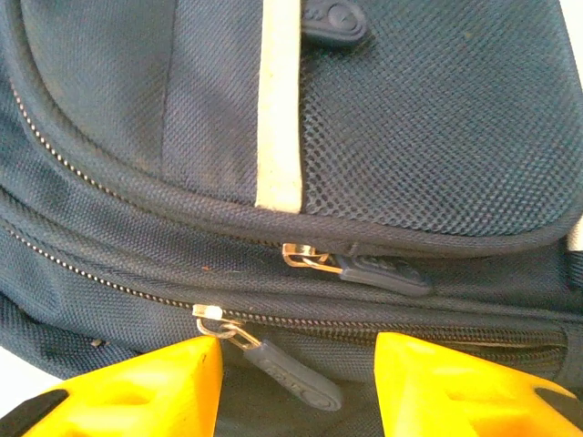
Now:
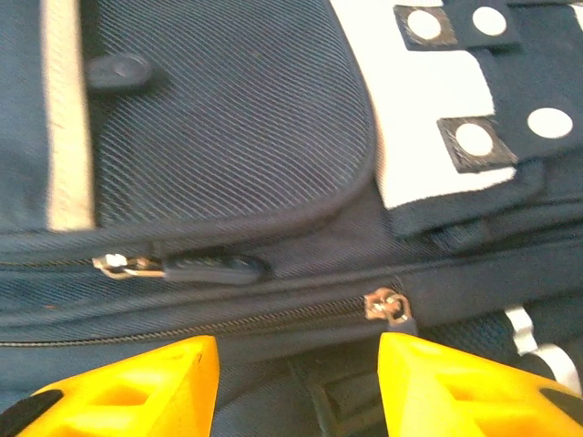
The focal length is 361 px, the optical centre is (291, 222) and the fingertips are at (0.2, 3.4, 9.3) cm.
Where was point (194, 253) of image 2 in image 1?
[376, 256]
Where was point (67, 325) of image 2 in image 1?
[225, 293]
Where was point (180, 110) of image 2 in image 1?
[382, 85]
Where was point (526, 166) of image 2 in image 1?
out of view
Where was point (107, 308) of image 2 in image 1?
[266, 284]
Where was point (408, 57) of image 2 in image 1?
out of view
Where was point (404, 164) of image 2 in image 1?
out of view
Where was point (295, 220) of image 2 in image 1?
[498, 249]
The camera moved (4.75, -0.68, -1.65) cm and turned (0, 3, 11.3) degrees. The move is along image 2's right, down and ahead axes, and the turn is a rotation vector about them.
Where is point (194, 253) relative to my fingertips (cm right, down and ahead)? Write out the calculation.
Match in image 1: (376, 256)
Lens distortion: small
With the camera's turn undone = (376, 256) rotated by (0, -3, -11.3) degrees = (361, 240)
Parallax in x = 361 - 194 = 167 px
Pixels from centre = 361 - 291 = 70 px
Depth = (focal length * move right - pixels from centre * move ahead) / parallax = (361 * 4.75 - 70 * (-1.65)) / 167 = (1714.75 - (-115.5)) / 167 = 1830.25 / 167 = 11.0 cm
Right of the camera = (x - centre x) * depth / focal length = (194 - 291) * 11.0 / 361 = -3.0 cm
Down from the camera = (y - centre y) * depth / focal length = (253 - 222) * 11.0 / 361 = 0.9 cm
Offset = (right, down, depth) - fingertips = (-3.0, 0.9, 11.0) - (0.2, 3.4, 9.3) = (-3.2, -2.5, 1.7) cm
Between the fingers? no
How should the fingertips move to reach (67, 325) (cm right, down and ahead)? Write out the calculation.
Match in image 1: (225, 293)
Lens distortion: small
With the camera's turn undone = (225, 293) rotated by (0, -3, -11.3) degrees = (221, 307)
Parallax in x = 221 - 67 = 154 px
Pixels from centre = 221 - 291 = -70 px
Depth = (focal length * move right - pixels from centre * move ahead) / parallax = (361 * 4.75 - (-70) * (-1.65)) / 154 = (1714.75 - 115.5) / 154 = 1599.25 / 154 = 10.4 cm
Right of the camera = (x - centre x) * depth / focal length = (67 - 291) * 10.4 / 361 = -6.5 cm
Down from the camera = (y - centre y) * depth / focal length = (325 - 222) * 10.4 / 361 = 3.0 cm
Offset = (right, down, depth) - fingertips = (-6.5, 3.0, 10.4) - (0.2, 3.4, 9.3) = (-6.7, -0.4, 1.1) cm
Between the fingers? no
